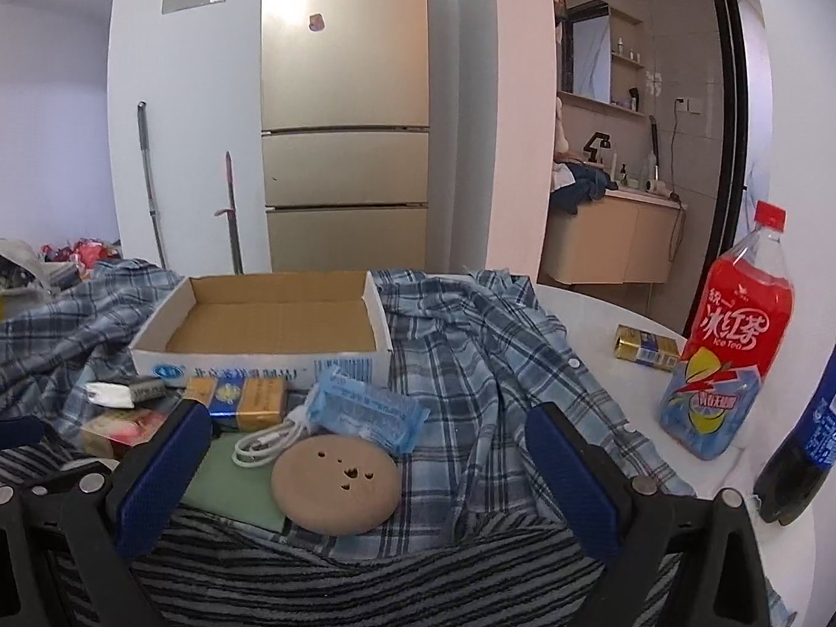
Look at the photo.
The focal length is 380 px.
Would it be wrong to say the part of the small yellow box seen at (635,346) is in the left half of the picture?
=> yes
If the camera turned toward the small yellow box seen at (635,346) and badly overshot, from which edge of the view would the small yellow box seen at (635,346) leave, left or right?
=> left
